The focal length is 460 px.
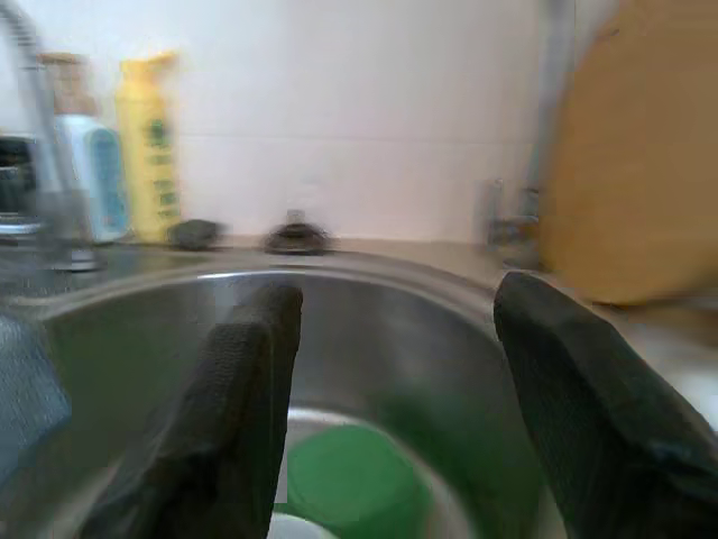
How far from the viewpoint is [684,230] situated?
293 millimetres

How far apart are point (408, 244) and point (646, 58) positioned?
27.8cm

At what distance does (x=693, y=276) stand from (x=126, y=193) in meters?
0.516

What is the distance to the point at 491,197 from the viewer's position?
0.517 metres

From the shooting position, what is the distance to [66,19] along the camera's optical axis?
47.0 centimetres

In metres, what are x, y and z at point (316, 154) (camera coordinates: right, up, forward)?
(-0.047, 0.123, 0.510)

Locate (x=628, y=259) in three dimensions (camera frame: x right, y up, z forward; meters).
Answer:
(0.200, 0.003, 0.335)

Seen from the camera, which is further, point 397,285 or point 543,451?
point 397,285

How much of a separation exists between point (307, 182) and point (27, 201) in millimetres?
298

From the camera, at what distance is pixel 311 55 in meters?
0.476

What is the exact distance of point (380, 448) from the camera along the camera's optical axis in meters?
0.423

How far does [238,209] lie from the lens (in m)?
0.533

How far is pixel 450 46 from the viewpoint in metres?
0.467

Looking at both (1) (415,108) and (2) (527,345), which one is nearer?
(2) (527,345)

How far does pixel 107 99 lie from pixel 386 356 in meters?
0.403

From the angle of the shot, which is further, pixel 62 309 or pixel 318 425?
pixel 318 425

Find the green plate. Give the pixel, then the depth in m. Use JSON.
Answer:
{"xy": [343, 483], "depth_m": 0.387}

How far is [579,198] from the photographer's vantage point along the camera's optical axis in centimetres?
41.3
